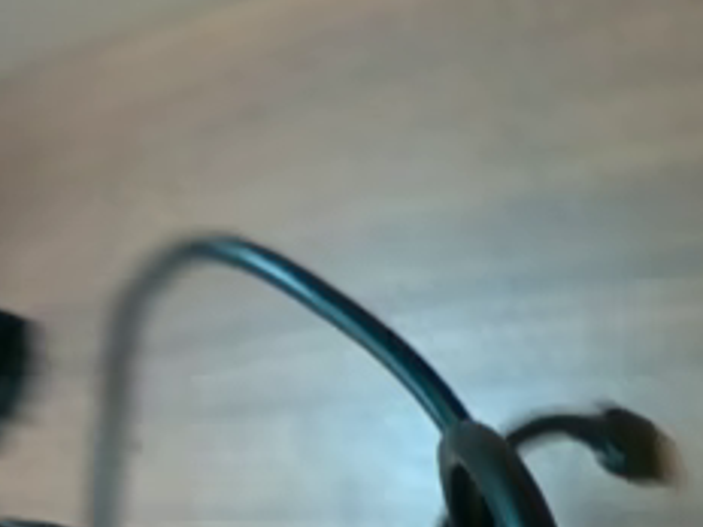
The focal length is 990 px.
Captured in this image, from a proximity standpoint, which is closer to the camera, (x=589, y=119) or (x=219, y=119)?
(x=589, y=119)

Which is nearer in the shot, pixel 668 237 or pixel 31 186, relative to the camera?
pixel 668 237

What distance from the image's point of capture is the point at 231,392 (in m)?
0.536

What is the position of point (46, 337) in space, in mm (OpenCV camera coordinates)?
(-186, 49, 672)

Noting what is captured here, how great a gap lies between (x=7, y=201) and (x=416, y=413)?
435 millimetres

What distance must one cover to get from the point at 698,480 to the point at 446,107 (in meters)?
0.244

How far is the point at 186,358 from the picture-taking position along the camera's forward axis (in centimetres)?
57.1

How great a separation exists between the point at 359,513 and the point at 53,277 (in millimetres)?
329

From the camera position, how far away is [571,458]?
1.263 ft

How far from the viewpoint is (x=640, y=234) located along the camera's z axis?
403mm

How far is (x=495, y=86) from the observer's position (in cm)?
49.4

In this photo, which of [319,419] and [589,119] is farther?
[319,419]

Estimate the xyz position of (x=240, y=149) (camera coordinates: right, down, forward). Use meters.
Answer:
(-0.061, -0.066, 0.614)

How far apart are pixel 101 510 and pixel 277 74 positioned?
10.61 inches

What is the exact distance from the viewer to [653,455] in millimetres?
361

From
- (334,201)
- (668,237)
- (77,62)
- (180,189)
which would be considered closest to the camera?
(668,237)

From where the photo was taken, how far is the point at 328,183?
0.550 metres

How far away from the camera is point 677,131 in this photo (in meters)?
0.411

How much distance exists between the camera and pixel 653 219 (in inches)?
15.84

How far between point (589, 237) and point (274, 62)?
274 mm

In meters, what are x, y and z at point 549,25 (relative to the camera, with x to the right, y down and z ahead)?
(0.099, -0.118, 0.485)

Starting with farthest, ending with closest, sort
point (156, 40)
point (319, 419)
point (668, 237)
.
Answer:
point (156, 40) → point (319, 419) → point (668, 237)

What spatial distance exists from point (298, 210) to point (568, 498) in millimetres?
242
